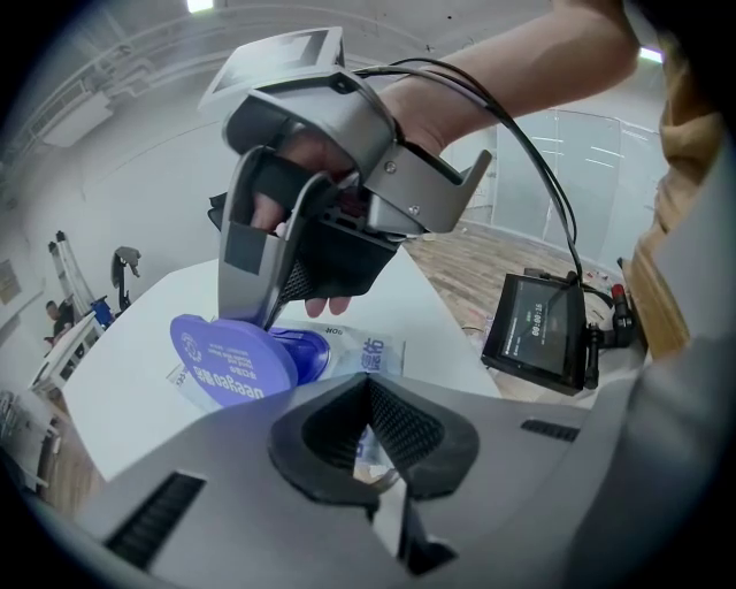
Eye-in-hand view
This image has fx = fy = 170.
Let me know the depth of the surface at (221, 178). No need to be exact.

160 centimetres

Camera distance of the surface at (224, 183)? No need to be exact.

166 centimetres

